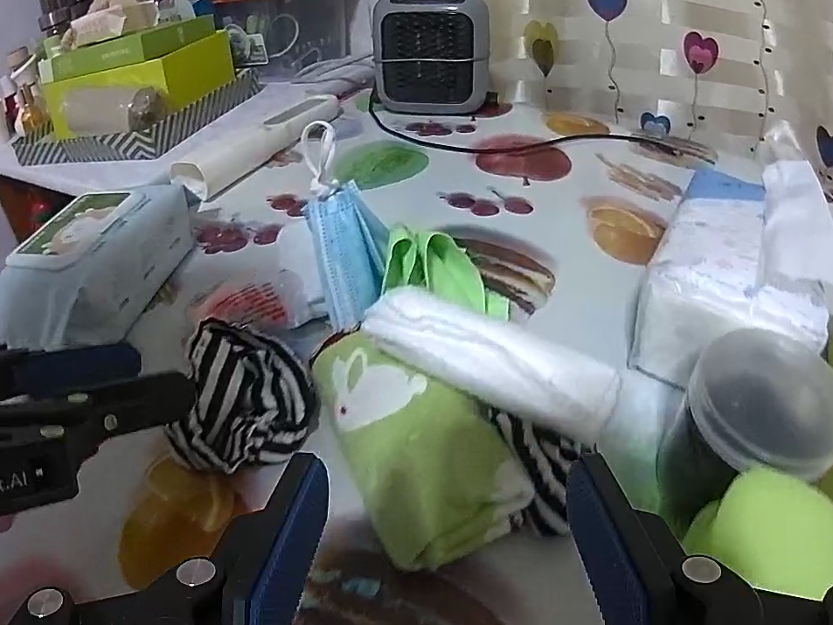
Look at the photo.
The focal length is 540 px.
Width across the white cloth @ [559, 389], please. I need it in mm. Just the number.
31
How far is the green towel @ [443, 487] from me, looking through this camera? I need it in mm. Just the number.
187
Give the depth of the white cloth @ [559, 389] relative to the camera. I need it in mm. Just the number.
185
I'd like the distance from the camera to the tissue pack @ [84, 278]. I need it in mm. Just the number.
245
